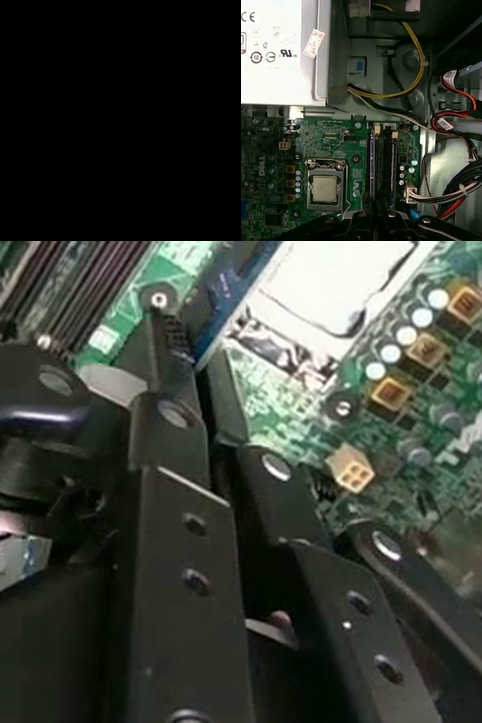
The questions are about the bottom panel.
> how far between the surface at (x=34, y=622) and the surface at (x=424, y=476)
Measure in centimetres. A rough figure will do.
24cm
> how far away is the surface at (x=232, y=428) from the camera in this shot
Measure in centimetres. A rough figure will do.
14cm
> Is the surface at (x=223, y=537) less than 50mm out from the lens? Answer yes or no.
no
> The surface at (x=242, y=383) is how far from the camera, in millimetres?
266mm
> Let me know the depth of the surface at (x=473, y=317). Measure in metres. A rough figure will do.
0.26m
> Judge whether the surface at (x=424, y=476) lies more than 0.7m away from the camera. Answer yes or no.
no
